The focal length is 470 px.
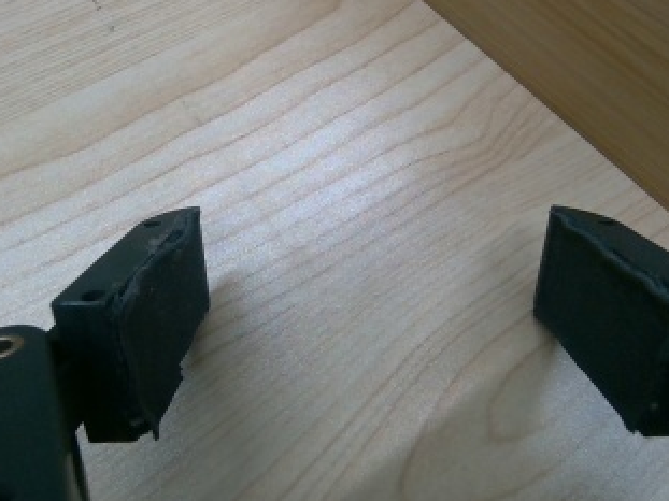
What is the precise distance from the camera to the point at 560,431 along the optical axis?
0.090 m

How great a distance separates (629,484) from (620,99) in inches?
3.21

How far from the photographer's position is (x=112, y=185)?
113mm

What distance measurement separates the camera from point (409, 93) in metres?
0.127

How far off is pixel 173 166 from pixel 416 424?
8.2 centimetres

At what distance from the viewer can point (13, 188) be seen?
0.112 metres

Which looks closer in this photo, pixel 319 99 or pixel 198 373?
pixel 198 373

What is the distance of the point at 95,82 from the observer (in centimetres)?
12.7

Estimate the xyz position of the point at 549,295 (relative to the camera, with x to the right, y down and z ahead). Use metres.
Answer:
(0.042, 0.009, 0.089)

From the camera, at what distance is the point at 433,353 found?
0.097 meters

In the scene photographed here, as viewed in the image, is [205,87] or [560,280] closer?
[560,280]

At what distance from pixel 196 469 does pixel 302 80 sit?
0.323 feet

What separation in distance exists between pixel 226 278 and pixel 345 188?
0.035 m

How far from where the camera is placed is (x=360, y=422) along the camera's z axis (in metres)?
0.091

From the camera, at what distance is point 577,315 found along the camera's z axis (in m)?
0.081

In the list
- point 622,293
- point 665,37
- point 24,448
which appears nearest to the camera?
point 24,448

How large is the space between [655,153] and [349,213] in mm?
72

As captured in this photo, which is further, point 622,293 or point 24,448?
point 622,293

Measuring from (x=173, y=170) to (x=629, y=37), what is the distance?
10.7 cm

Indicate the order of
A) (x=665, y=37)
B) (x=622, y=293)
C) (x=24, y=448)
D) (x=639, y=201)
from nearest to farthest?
1. (x=24, y=448)
2. (x=622, y=293)
3. (x=665, y=37)
4. (x=639, y=201)

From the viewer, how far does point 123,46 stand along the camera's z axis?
13.3cm

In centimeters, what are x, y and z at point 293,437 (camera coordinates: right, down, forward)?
(-0.8, 3.6, 9.0)

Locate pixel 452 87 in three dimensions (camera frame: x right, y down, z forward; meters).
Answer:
(0.033, -0.045, 0.128)
